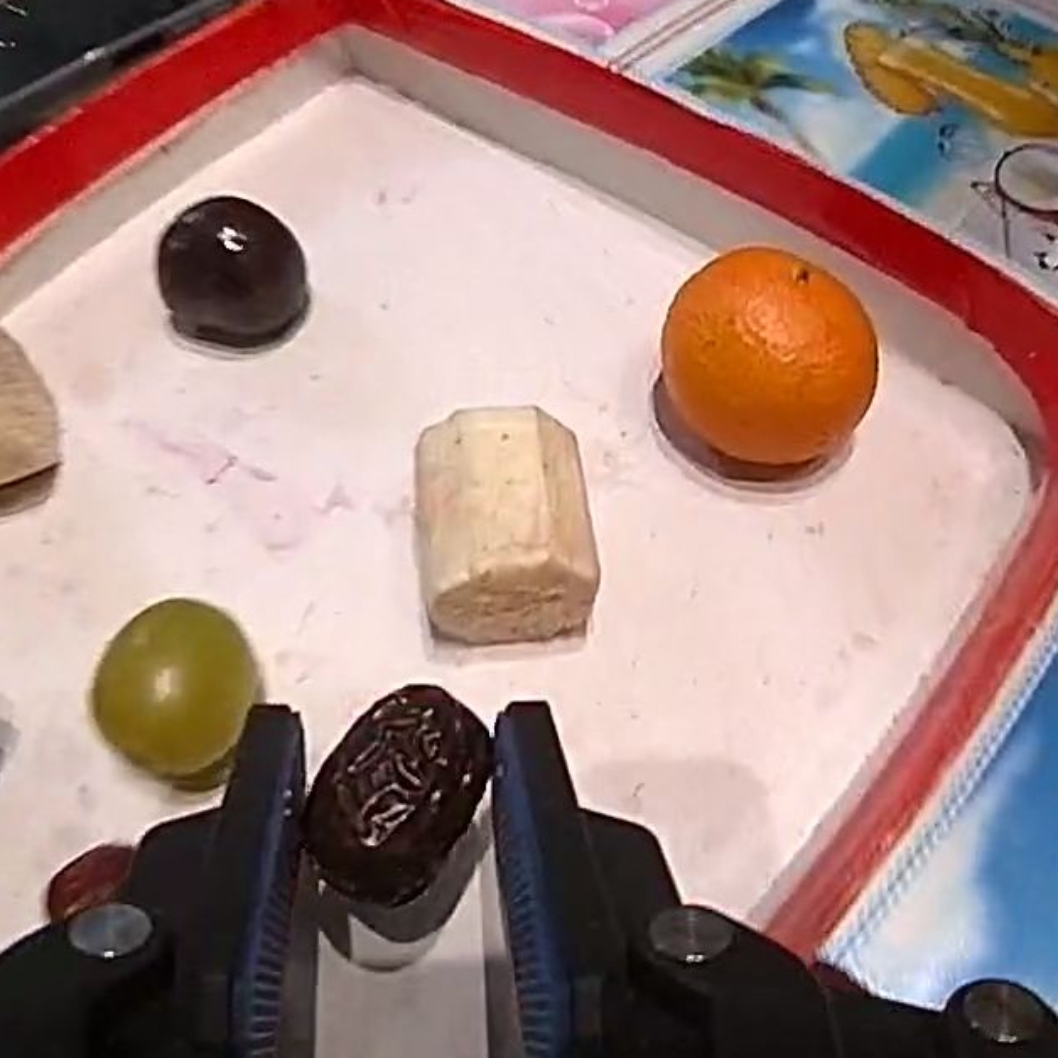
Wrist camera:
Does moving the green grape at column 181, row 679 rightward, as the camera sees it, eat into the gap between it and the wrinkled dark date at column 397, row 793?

yes

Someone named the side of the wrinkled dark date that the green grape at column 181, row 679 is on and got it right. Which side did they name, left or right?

left

